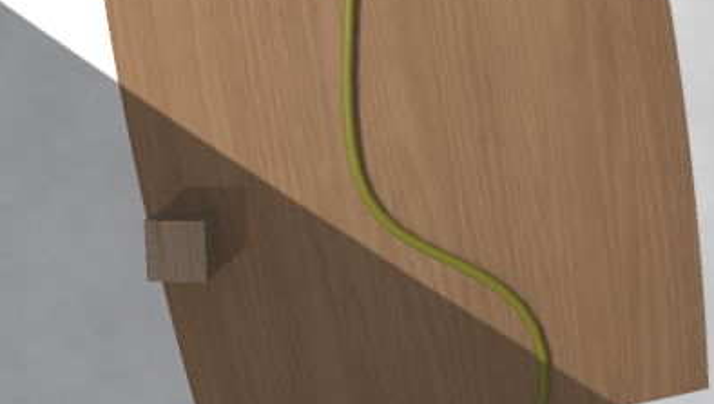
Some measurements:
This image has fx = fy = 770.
So how far away from us is the spot at (249, 241) in this picture?
A: 0.410 m
B: 0.201 m
-> A
Would you say the block near (182, 245) sits under 0.17 m away from the camera?
A: No
B: Yes
-> A
The spot at (410, 334) is how far from the camera?
A: 0.413 m
B: 0.231 m
-> A
what depth is the spot at (675, 196) at
A: 0.191 m
B: 0.390 m
-> B
Please report the distance between the lens and the spot at (705, 327).
A: 0.402 m
B: 0.226 m
-> A
I want to know how far the spot at (562, 76) is from the camera.
A: 0.384 m
B: 0.244 m
-> A
